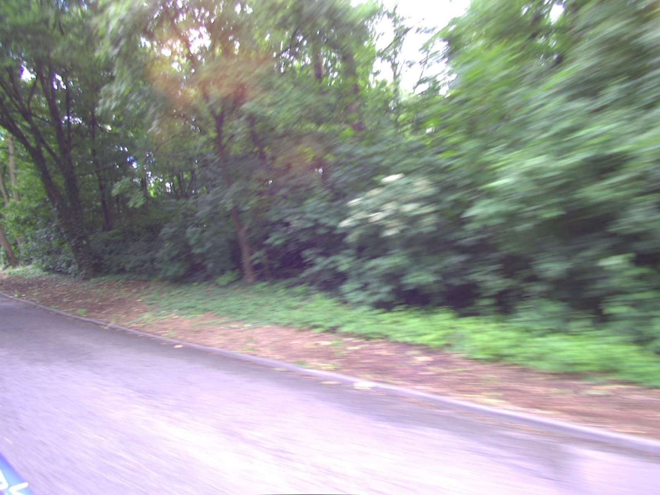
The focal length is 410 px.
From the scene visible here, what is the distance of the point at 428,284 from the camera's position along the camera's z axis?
619 cm

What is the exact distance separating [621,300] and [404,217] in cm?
267

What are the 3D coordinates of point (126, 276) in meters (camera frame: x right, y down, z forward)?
(-7.10, 0.98, 14.02)

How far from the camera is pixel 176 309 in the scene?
897cm

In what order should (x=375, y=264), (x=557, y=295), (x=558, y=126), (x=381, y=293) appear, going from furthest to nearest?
(x=375, y=264)
(x=381, y=293)
(x=557, y=295)
(x=558, y=126)

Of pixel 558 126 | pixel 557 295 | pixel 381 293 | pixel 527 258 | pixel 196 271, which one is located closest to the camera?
pixel 558 126

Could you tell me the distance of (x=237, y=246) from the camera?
11.3 metres

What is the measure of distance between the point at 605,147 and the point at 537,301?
83.2 inches

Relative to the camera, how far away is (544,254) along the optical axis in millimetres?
5337

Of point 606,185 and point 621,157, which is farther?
point 621,157

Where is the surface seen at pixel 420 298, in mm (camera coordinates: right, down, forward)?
(1516, 828, 6996)

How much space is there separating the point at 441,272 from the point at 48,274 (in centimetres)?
1838

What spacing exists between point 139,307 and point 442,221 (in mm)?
7728

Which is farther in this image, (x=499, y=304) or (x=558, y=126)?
(x=499, y=304)

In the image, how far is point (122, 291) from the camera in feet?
40.1

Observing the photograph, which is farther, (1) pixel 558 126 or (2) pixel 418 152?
(2) pixel 418 152

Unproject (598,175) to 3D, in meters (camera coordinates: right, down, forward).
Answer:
(2.96, -0.77, 4.69)

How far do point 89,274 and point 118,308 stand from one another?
5839 millimetres

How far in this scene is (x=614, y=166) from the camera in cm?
484

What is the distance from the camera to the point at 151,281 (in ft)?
43.2

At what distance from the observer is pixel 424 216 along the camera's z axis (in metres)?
5.82

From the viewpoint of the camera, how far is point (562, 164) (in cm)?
446

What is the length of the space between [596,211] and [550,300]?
1.39m
